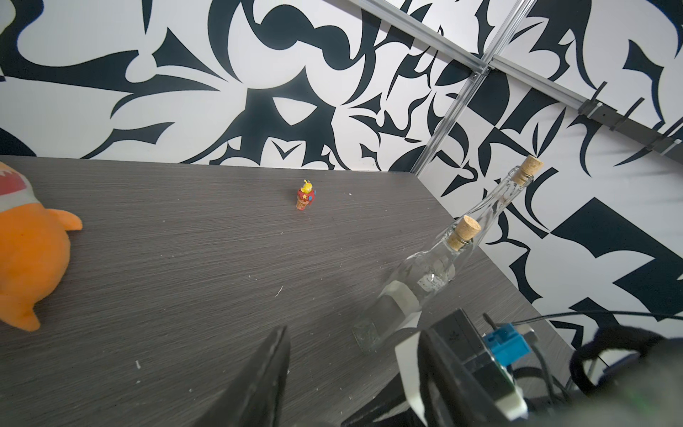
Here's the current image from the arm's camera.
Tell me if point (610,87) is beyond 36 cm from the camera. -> yep
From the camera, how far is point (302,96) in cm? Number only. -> 59.0
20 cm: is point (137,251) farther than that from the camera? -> yep
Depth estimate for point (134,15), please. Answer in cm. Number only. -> 37.1
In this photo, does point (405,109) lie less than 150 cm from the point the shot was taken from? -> yep
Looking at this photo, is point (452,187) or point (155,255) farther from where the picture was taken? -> point (452,187)
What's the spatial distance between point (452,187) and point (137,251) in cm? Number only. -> 92.8
